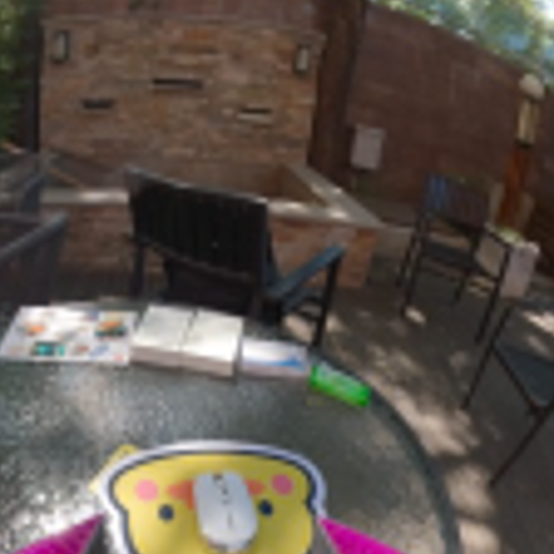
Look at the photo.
Operator: What's the as-the-crow-flies distance from point (378,165) to point (447,482)?
a. 1.9 m b. 3.7 m
Robot: b
Operator: Find the real distance, not the image one, between point (432,244) and point (353,101).
a. 9.0 m b. 4.6 m c. 1.2 m d. 2.3 m
Robot: d
Operator: How far does the camera sit from point (353,101)?
a. 4.3 m b. 6.8 m
Robot: a
